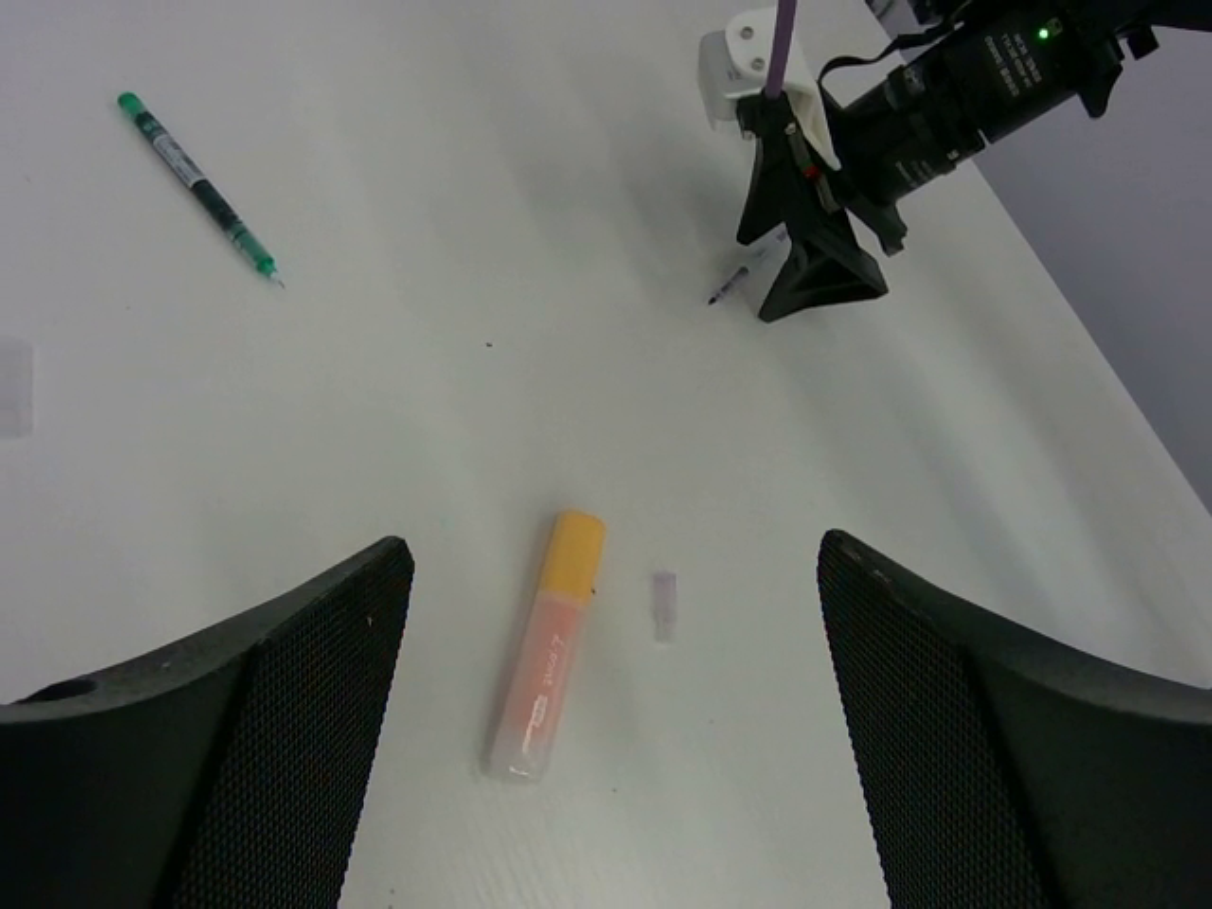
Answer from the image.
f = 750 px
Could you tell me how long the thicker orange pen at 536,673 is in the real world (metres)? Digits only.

0.116

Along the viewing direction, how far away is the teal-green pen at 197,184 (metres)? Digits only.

0.347

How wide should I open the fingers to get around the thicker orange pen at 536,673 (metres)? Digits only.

0.023

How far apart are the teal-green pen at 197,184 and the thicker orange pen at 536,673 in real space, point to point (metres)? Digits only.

0.277

